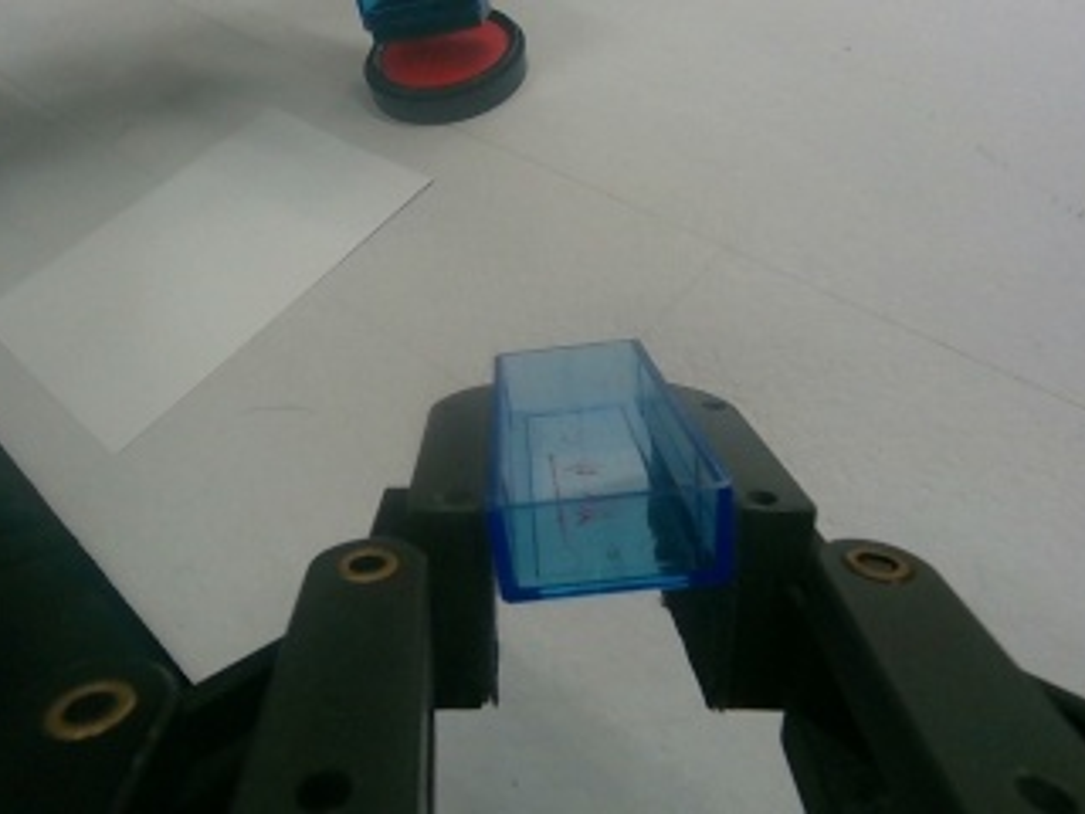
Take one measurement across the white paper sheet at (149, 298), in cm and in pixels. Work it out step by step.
True size ≈ 14.5 cm
Opposite edges: (46, 386), (335, 140)
Size in the image = √((335 − 46)² + (386 − 140)²) = 380 px
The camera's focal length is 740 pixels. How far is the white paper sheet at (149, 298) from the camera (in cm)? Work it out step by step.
Depth = focal length × true size / size in the image = 740 × 14.5 / 380 = 28.2 cm
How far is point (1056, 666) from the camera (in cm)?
15.7
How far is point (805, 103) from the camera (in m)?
0.275
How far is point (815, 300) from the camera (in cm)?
22.3
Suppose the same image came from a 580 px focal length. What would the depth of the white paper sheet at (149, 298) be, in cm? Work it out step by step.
Depth = focal length × true size / size in the image = 580 × 14.5 / 380 = 22.1 cm
